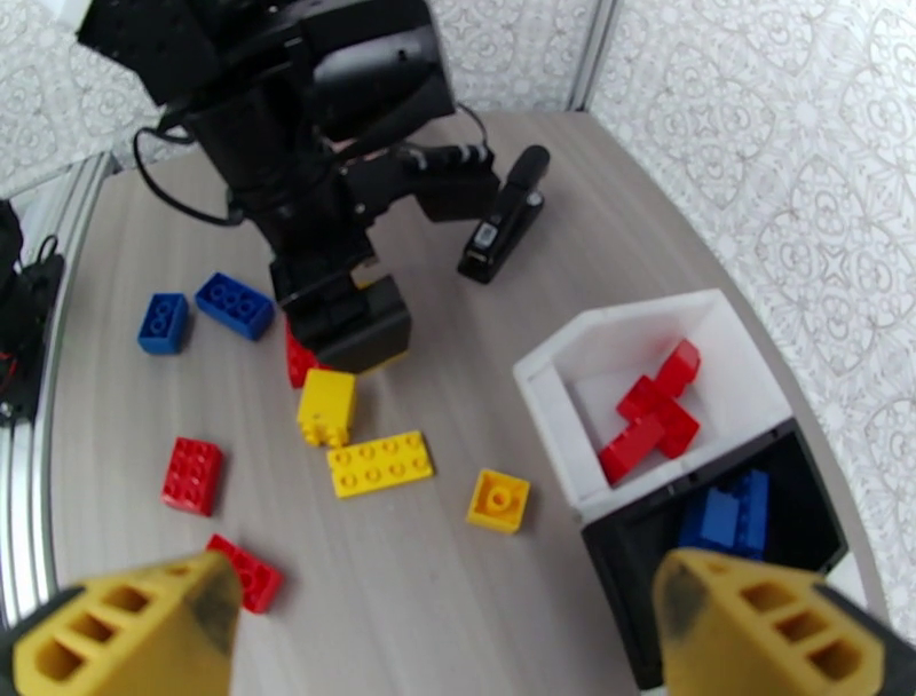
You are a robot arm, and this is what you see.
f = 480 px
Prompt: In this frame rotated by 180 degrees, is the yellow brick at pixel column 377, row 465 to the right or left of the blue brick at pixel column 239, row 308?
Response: left

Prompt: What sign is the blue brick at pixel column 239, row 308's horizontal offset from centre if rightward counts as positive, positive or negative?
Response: negative

